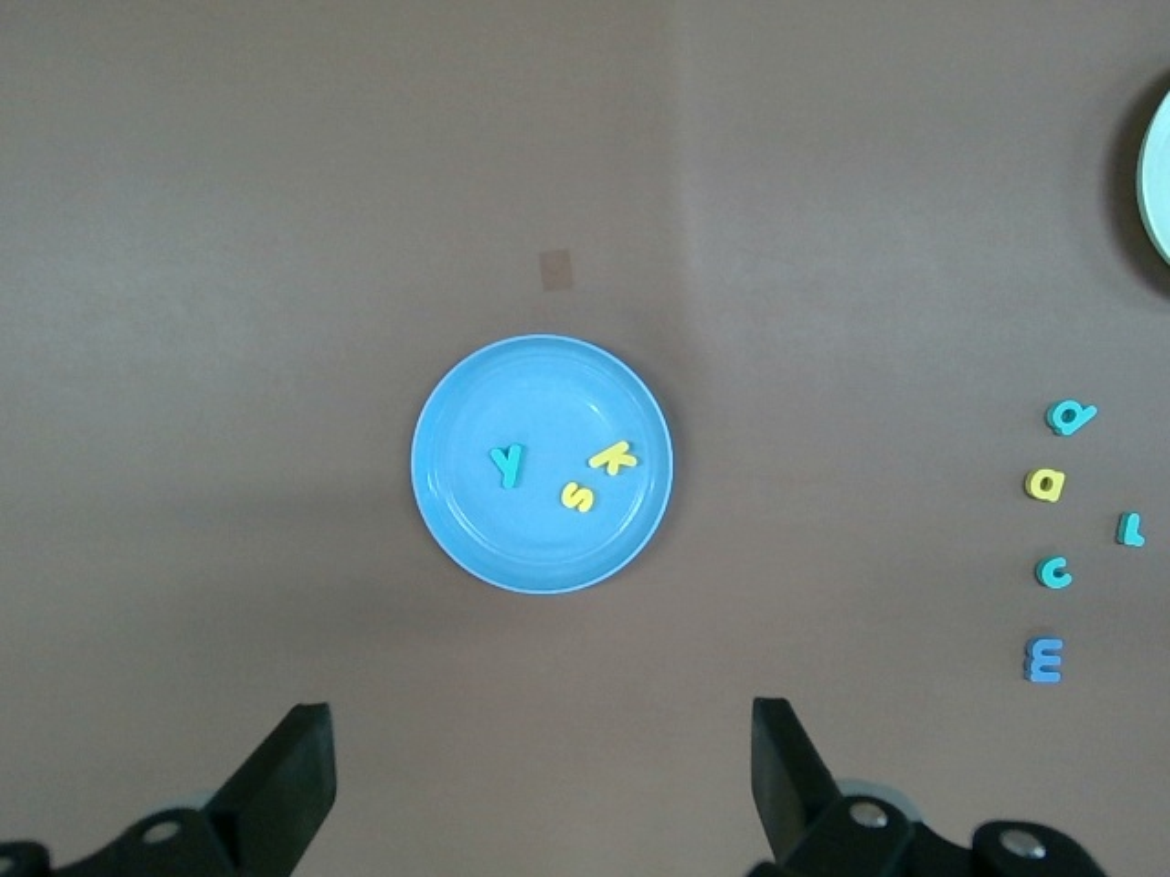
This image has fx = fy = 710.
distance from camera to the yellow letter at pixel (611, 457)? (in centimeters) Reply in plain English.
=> Estimated at 54.7 centimetres.
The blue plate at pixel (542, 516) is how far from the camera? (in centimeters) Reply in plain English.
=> 55.5 centimetres.
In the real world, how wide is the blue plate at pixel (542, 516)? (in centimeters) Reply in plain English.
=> Roughly 19.6 centimetres.
